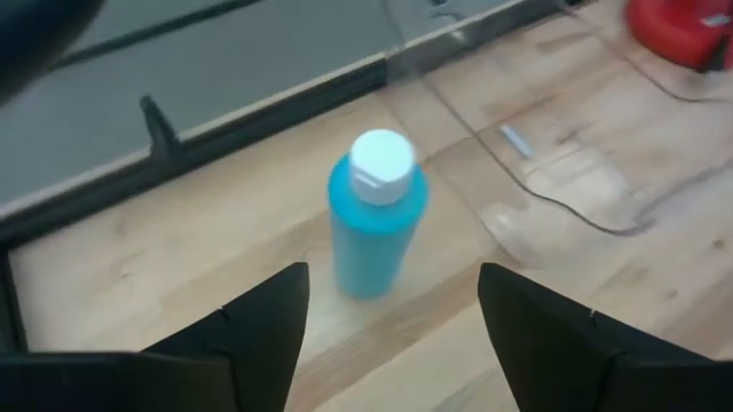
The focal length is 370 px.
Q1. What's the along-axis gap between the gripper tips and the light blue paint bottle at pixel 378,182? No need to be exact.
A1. 5 centimetres

